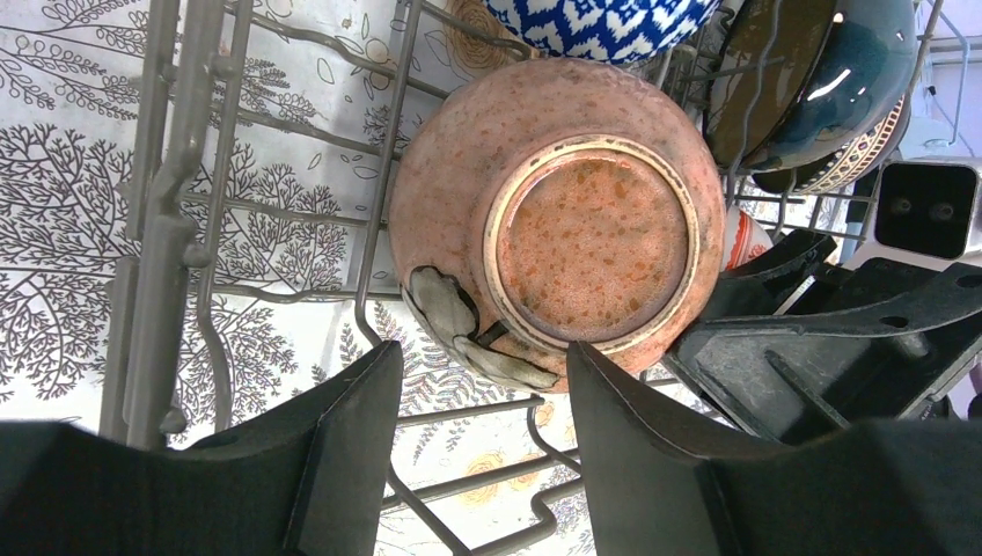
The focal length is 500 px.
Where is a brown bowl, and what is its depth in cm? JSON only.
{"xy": [557, 214], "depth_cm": 15.3}
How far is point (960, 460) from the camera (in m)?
0.033
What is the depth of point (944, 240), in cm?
21.8
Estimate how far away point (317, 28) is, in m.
0.171
